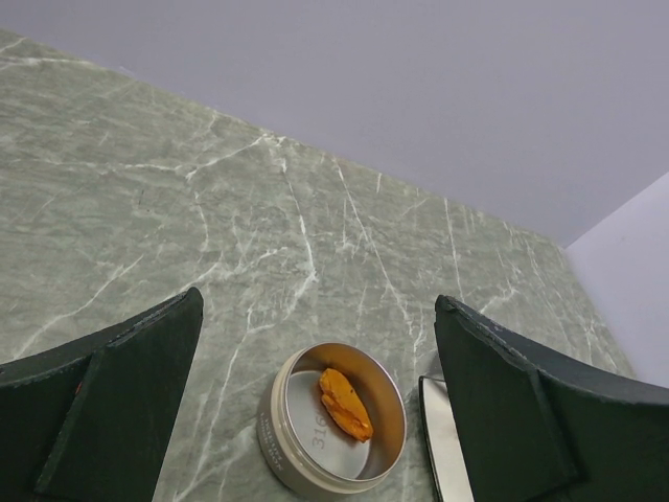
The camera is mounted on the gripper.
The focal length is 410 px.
<question>right shift needed to reach the food? Return a boolean.</question>
<answer>true</answer>
